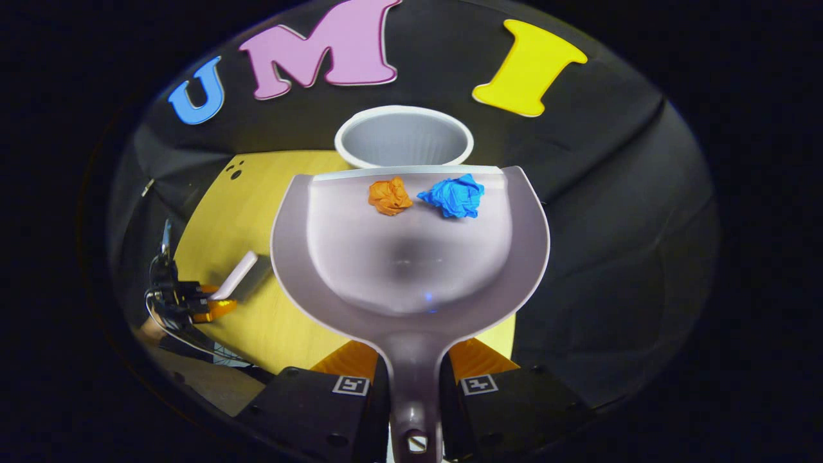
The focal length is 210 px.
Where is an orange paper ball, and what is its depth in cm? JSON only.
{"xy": [389, 195], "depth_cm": 16.9}
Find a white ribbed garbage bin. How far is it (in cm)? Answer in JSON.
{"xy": [404, 139], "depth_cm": 41.9}
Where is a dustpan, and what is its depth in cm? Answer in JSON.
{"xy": [412, 258], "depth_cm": 16.6}
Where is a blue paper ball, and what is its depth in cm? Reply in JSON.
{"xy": [454, 194], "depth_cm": 15.6}
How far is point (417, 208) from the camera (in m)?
0.174
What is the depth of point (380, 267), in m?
0.164
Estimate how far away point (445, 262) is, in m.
0.162
